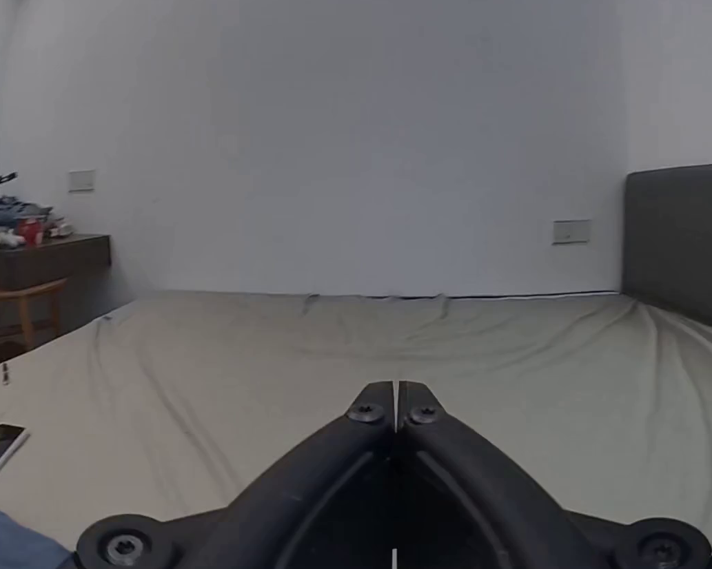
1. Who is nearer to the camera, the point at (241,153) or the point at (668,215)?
The point at (668,215).
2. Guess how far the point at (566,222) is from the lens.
1.40 metres.
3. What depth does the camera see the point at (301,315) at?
1.30 metres.
